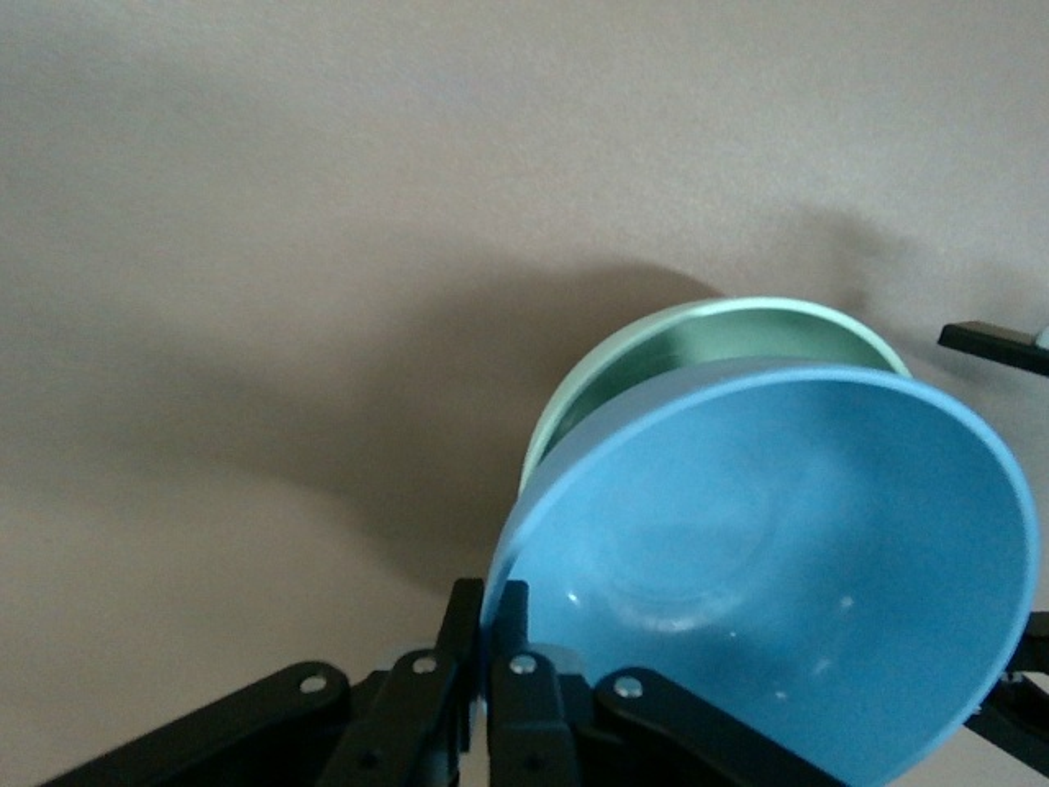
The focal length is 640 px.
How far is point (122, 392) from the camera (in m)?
0.212
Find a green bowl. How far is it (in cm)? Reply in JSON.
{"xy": [690, 335], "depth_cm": 18.8}
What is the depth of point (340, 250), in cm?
20.6
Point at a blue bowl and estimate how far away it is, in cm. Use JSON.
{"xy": [795, 536], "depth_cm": 18.5}
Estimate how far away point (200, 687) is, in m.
0.256
